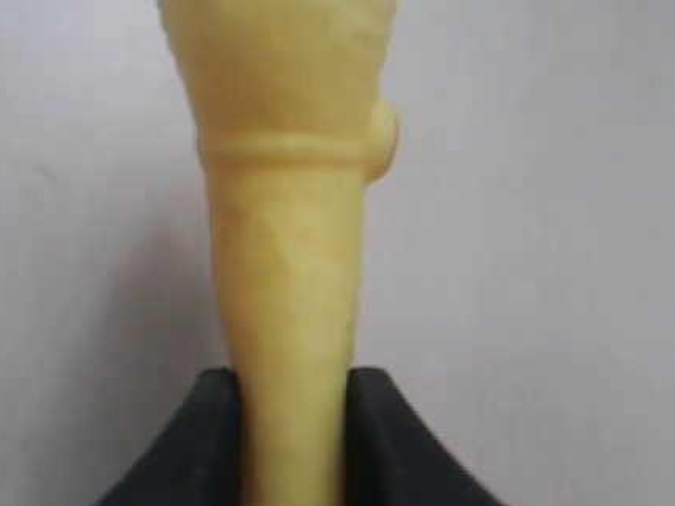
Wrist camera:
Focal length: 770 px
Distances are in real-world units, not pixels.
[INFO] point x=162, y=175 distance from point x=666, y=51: 7 in.
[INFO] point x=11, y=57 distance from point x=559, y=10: 6 in.
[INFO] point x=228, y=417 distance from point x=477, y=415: 5 in.
